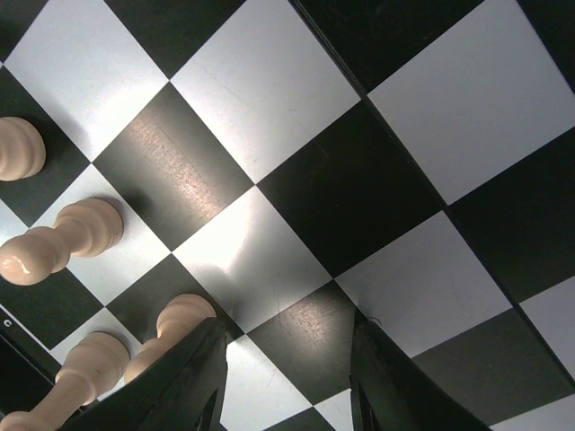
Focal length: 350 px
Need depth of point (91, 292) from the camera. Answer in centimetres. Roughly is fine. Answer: Maybe 11 cm.
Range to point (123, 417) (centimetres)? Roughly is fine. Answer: Somewhere near 5 cm.
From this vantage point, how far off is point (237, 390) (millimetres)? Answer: Estimated at 110 mm.
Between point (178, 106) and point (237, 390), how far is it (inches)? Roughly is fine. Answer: They're about 3 in apart.
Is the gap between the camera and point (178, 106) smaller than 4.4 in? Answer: Yes
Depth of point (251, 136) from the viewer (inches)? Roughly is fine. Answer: About 3 in from the camera.
